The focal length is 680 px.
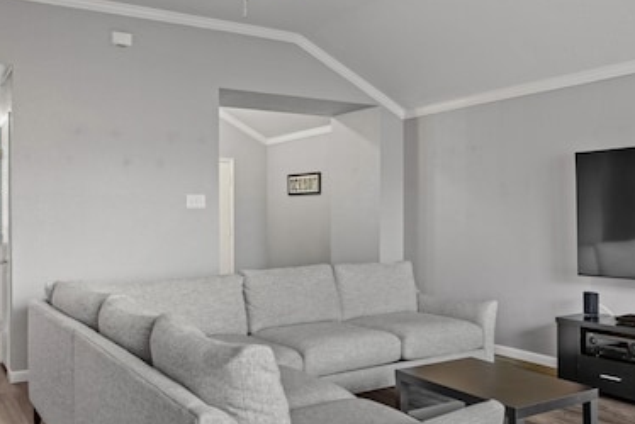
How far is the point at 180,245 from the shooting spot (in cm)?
541

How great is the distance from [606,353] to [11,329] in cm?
398

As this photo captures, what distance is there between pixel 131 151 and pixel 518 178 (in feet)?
9.84

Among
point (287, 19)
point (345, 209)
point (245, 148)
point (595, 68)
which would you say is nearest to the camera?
point (595, 68)

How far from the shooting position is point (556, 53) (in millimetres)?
4650

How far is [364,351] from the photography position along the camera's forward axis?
13.0 ft

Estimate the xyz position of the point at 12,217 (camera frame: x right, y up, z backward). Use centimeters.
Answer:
(-206, -4, -486)

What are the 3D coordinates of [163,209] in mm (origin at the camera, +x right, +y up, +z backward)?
(-1165, 21, -5353)

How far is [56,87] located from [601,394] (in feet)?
14.0

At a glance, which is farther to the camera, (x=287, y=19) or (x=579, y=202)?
(x=287, y=19)

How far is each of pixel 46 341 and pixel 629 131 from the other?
3.77m

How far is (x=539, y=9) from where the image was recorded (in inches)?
169

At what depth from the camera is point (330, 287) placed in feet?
15.3

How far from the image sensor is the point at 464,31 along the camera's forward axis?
4.92 m

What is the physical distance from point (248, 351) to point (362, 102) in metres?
4.73

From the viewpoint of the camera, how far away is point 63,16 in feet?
16.6

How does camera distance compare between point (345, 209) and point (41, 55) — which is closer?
point (41, 55)

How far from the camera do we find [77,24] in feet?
16.7

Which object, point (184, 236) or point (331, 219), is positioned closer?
point (184, 236)

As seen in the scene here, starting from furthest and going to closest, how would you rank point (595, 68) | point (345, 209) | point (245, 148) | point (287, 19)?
point (245, 148) > point (345, 209) > point (287, 19) > point (595, 68)

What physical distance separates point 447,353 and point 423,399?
0.62m

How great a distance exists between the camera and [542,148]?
5100 millimetres

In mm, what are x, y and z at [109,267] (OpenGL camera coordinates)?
(-1502, -401, -5137)
